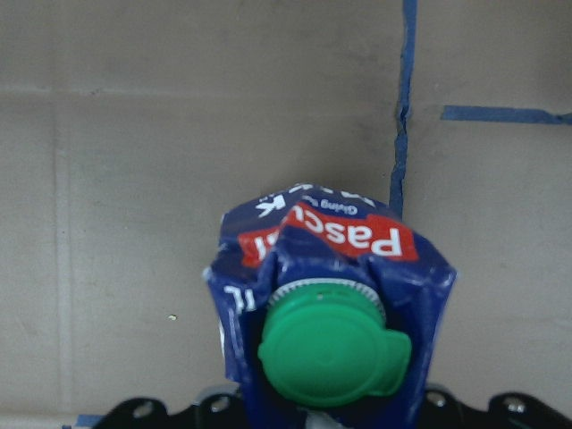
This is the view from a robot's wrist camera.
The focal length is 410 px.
Could you estimate how far the point at (145,106) is from the camera? Report lengths in mm.
286 millimetres
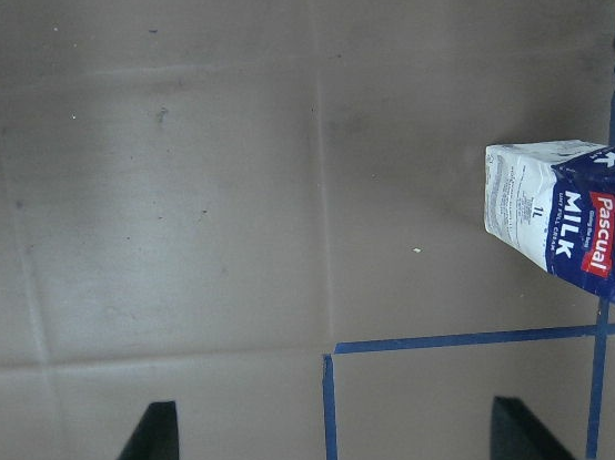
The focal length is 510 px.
Could you estimate how far the point at (323,173) is from the camera? Report lengths in mm.
408 millimetres
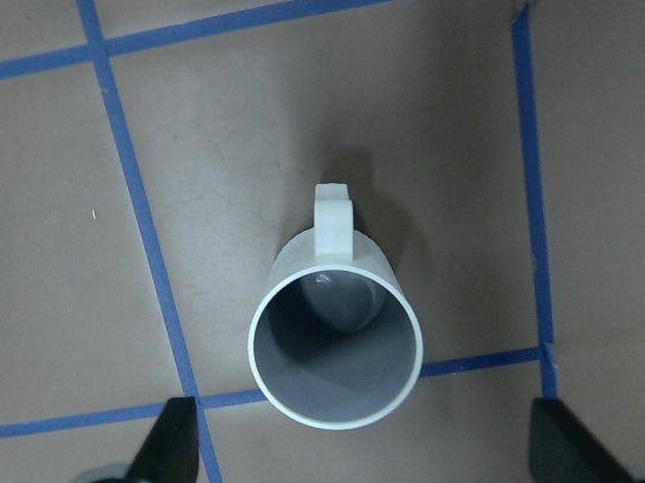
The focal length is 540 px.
Could you estimate how far the point at (280,202) is from the camera? Report lengths in mm.
314 millimetres
